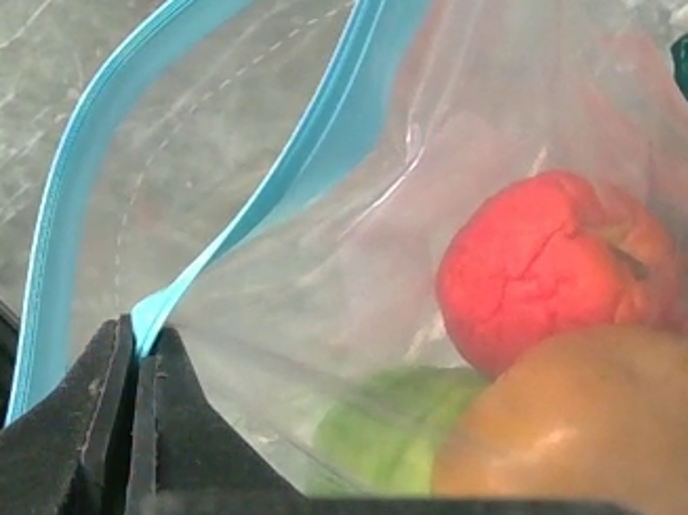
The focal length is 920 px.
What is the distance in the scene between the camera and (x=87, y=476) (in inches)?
3.20

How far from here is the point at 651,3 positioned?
0.389m

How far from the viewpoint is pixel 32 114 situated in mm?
528

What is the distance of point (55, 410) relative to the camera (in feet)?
0.321

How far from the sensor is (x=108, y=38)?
1.691 ft

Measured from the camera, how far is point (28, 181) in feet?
1.694

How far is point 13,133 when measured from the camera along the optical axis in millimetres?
531
